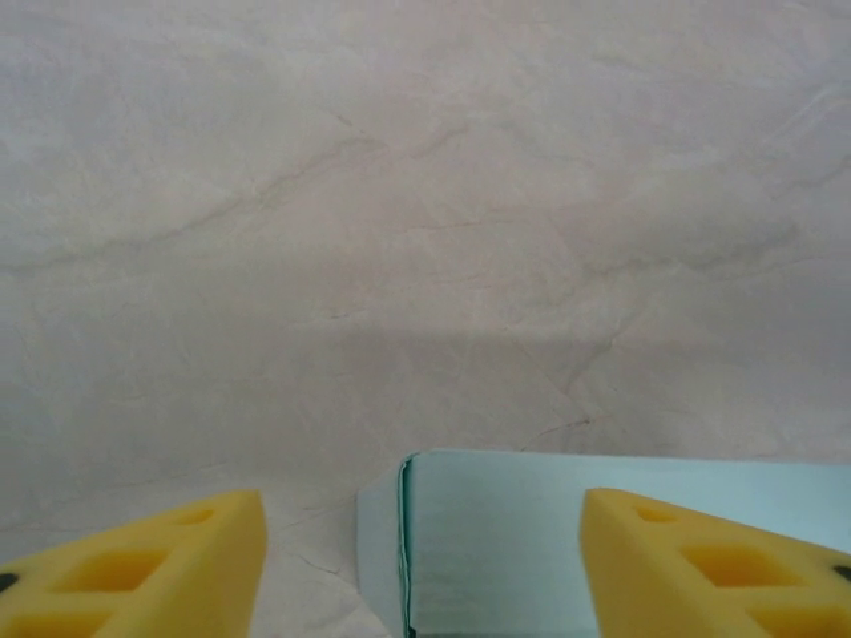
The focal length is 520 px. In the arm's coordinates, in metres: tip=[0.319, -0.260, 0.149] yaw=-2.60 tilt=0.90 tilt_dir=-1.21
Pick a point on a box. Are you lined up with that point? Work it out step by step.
Box: at (468, 545)
Spot straight below the gripper: (392, 527)
Offset right in the picture ≈ 0.017 m
Offset up in the picture ≈ -0.004 m
Picture right, in the arm's axes = (cos(yaw), sin(yaw)) = (cos(-2.60), sin(-2.60)) = (-0.857, -0.516)
Picture up, in the arm's axes = (-sin(yaw), cos(yaw)) = (0.516, -0.857)
Move = offset right × picture right + offset up × picture up = 0.017 × (-0.857, -0.516) + (-0.004) × (0.516, -0.857) = (-0.017, -0.005) m
Target = tip + move = (0.319, -0.260) + (-0.017, -0.005) = (0.302, -0.265) m
Length of the move = √((-0.017)² + (-0.005)²) = 0.018 m
Lined up (within 0.02 m)? 0.018 < 0.02, so yes
